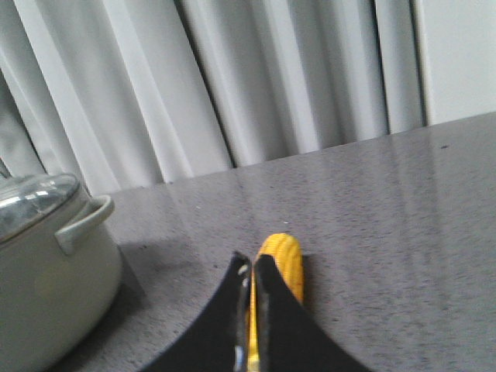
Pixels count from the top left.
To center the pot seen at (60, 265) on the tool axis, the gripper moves 7 inches to the left and 5 inches down.
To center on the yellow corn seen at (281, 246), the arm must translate right.
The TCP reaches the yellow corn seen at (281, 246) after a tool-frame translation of 1 inch to the right, 5 inches down and 9 inches forward.
